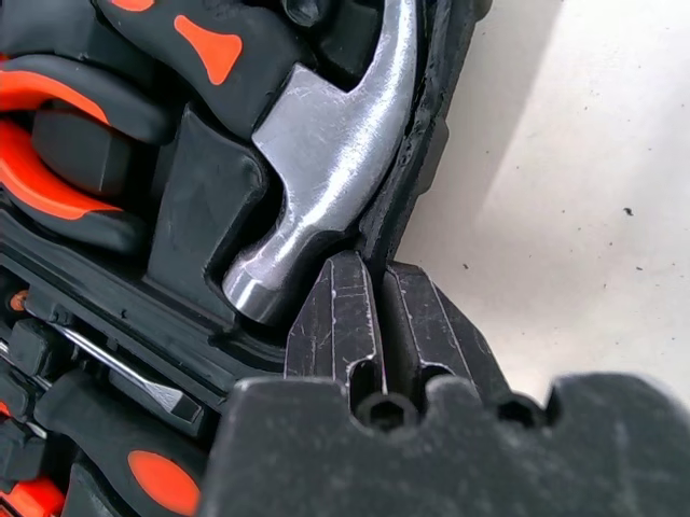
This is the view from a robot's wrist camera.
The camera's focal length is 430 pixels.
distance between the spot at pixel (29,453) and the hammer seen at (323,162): 16.2 cm
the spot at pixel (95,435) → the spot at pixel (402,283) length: 11.0 cm
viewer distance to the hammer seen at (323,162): 9.8 cm
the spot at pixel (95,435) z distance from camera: 13.0 cm
